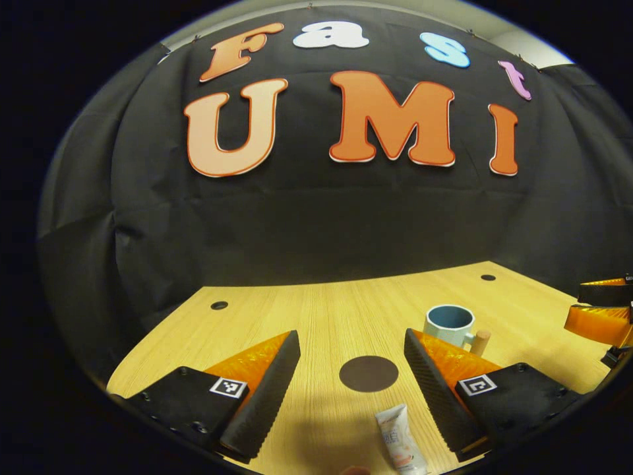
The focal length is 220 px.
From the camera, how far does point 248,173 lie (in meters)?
0.476

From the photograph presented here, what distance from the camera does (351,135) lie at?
434 millimetres

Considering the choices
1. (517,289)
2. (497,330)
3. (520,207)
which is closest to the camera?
(497,330)

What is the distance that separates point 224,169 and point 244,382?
0.514 metres

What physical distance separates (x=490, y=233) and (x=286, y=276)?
65.6cm

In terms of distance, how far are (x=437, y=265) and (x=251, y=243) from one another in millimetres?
547

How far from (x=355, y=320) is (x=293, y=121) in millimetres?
537

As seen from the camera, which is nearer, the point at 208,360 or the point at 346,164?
the point at 208,360

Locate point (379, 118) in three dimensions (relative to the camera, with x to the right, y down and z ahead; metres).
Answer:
(0.139, -0.330, 0.411)

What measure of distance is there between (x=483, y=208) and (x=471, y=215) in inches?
2.18

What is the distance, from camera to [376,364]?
0.844 feet

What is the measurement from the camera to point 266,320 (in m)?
0.419

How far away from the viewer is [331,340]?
33.8 cm

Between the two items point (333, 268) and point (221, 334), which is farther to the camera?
point (333, 268)

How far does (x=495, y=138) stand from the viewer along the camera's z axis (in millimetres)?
391

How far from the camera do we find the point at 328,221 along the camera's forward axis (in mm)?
518

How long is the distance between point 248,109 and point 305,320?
23.11 inches

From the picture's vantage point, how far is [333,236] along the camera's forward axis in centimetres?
53.1

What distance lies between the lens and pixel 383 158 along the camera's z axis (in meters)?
0.452

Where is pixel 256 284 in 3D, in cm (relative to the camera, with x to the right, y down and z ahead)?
(-18.0, 15.4, 58.1)

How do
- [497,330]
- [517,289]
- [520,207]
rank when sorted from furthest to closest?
[520,207], [517,289], [497,330]

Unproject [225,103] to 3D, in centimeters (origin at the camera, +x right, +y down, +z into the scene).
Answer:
(-25.7, -39.2, 39.7)

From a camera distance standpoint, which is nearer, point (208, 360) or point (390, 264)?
point (208, 360)
